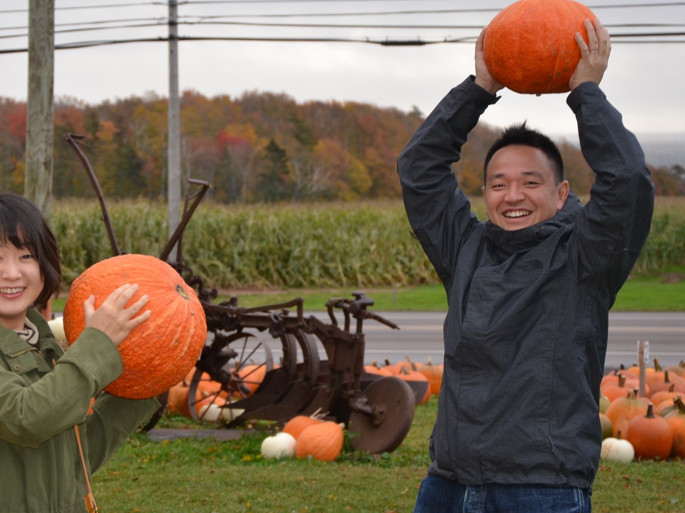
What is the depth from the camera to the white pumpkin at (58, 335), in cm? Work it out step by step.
Edges: (57, 316), (65, 351)
Real size across the line of sight ≈ 13.2 cm
Size in pixels = √((65 - 57)² + (351 - 316)²) = 36 px
Focal length ≈ 950 px
Depth = focal length × real size / size in pixels = 950 × 13.2 / 36 = 348.3 cm
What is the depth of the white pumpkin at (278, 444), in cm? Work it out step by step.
Edges: (260, 445), (296, 445)
Real size across the line of sight ≈ 27.2 cm
Size in pixels = 296 - 260 = 36 px
Depth = focal length × real size / size in pixels = 950 × 27.2 / 36 = 717.8 cm
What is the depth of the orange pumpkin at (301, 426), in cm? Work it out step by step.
Edges: (282, 430), (322, 421)
Real size across the line of sight ≈ 33.1 cm
Size in pixels = √((322 - 282)² + (430 - 421)²) = 41 px
Depth = focal length × real size / size in pixels = 950 × 33.1 / 41 = 767.0 cm
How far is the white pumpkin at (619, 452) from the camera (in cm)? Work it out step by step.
Edges: (600, 451), (634, 451)
Real size across the line of sight ≈ 25.2 cm
Size in pixels = 634 - 600 = 34 px
Depth = focal length × real size / size in pixels = 950 × 25.2 / 34 = 704.1 cm
